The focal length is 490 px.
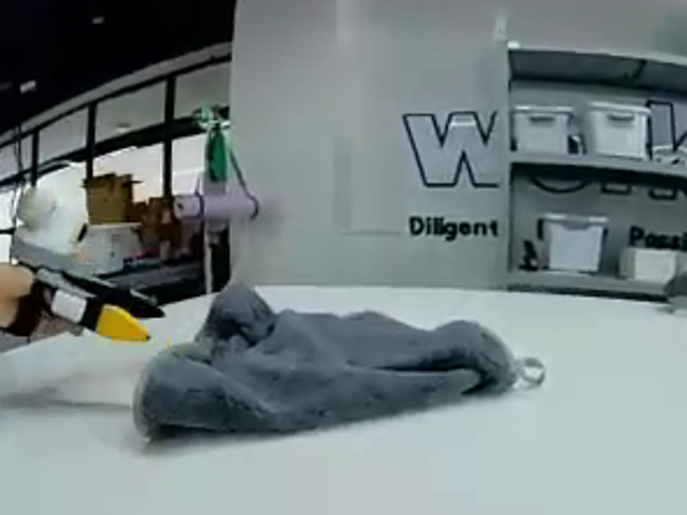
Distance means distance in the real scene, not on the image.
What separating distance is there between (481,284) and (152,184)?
2919 mm

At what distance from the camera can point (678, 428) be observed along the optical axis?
1.004 feet

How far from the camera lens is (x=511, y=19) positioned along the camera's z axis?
2.838m

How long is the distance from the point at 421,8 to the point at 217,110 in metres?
1.814

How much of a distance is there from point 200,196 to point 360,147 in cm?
108.9

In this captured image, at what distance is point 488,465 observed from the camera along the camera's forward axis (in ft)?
0.915

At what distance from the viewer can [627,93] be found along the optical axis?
8.413 feet

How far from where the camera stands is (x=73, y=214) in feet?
1.491

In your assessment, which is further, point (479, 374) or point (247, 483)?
point (479, 374)

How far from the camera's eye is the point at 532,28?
2803 mm

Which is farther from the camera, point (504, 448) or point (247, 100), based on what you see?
point (247, 100)

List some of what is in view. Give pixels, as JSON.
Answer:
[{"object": "towel", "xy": [321, 365]}]

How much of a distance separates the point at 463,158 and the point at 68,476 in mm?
2936

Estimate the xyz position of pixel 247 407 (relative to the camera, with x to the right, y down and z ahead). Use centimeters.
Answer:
(-7.2, 10.6, 33.8)

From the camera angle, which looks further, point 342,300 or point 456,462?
point 342,300

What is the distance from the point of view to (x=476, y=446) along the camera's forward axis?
1.014ft

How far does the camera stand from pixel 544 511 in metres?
0.218

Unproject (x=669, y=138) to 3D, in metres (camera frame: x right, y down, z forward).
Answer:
(2.009, -0.874, 2.551)
